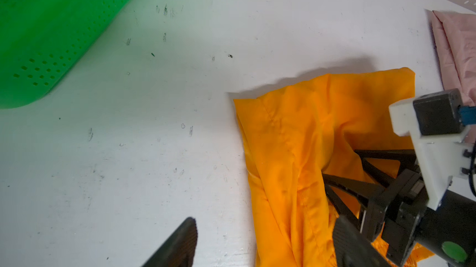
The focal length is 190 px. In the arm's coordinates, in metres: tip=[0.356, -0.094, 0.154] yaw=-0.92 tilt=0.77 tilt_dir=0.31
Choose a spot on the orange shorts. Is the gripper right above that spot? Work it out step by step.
Orange shorts: at (286, 144)
Spot straight below the gripper: (225, 193)
Error right in the picture ≈ 0.063 m
Error up in the picture ≈ 0.053 m
Picture right, in the arm's axes = (cos(yaw), sin(yaw)) = (cos(-0.92), sin(-0.92)) = (0.606, -0.796)
Picture up, in the arm's axes = (-sin(yaw), cos(yaw)) = (0.796, 0.606)
Move = error right × picture right + error up × picture up = 0.063 × (0.606, -0.796) + 0.053 × (0.796, 0.606) = (0.080, -0.018) m
New position = tip + move = (0.356, -0.094) + (0.080, -0.018) = (0.436, -0.112) m
Length of the move = √(0.080² + (-0.018)²) = 0.082 m
Lined up (within 0.02 m)? 0.082 ≥ 0.02, so no
